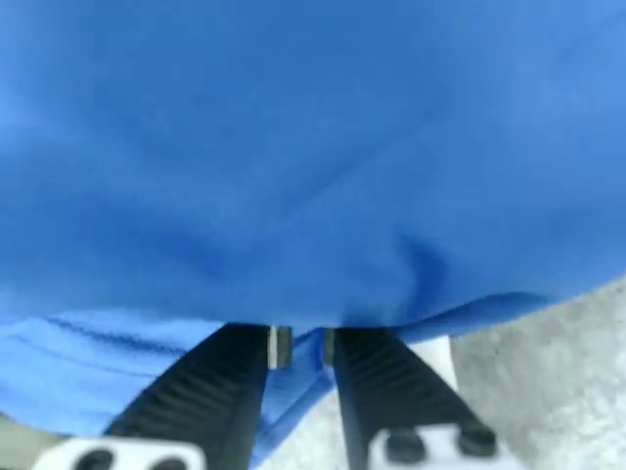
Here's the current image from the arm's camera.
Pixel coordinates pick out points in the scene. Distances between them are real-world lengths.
(1) How far is the point at 517,395 to the point at 597,310? Tell me briefly.
Solution: I'd say 0.038 m.
(2) More than 0.09 m between the camera and the point at 597,310?
Solution: yep
(3) Find the distance between the point at 474,372 and the camera. Tell me briefly.
Solution: Roughly 0.140 m from the viewpoint.
(4) i need the depth for the point at 540,318
Tell me briefly.
Solution: It's 0.130 m away.
(5) Straight-line distance, the point at 574,310 to the point at 474,372? Tell me briefly.
Solution: I'd say 0.035 m.
(6) Measure the point at 621,308 to the point at 540,318, straight line. Tell me briefly.
Solution: The distance is about 0.023 m.
